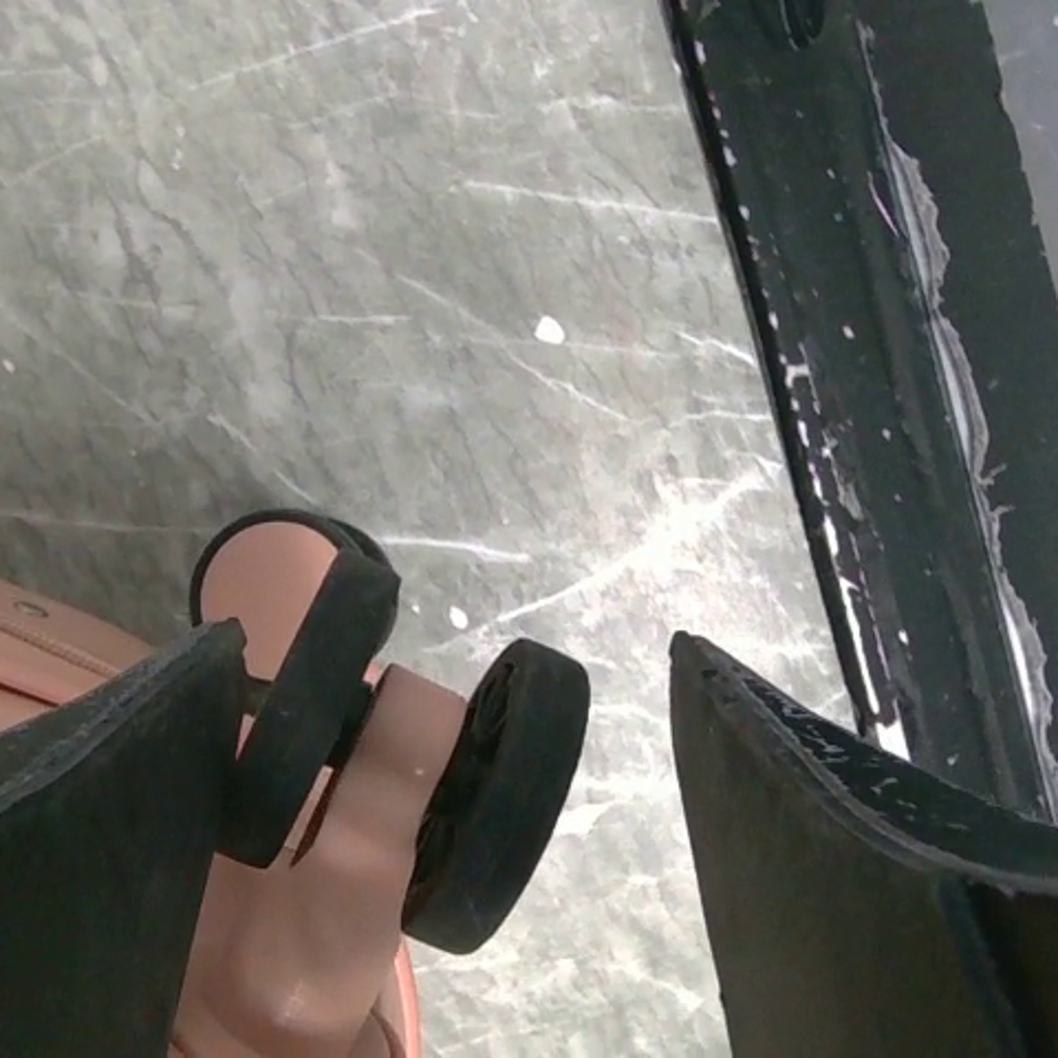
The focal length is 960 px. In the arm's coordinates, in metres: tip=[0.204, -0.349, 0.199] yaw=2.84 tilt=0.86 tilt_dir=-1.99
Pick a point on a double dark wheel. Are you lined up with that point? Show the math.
Double dark wheel: pixel (497, 803)
Spot straight below the gripper: (406, 567)
Offset right in the picture ≈ 0.007 m
Offset up in the picture ≈ -0.026 m
Picture right, in the arm's axes = (cos(yaw), sin(yaw)) = (cos(2.84), sin(2.84)) = (-0.955, 0.297)
Picture up, in the arm's axes = (-sin(yaw), cos(yaw)) = (-0.297, -0.955)
Move = offset right · picture right + offset up · picture up = 0.007 · (-0.955, 0.297) + (-0.026) · (-0.297, -0.955) = (0.001, 0.027) m
Goal = tip + move = (0.204, -0.349) + (0.001, 0.027) = (0.205, -0.322) m
Length of the move = √(0.001² + 0.027²) = 0.027 m
Lined up (within 0.02 m)? 0.027 ≥ 0.02, so no
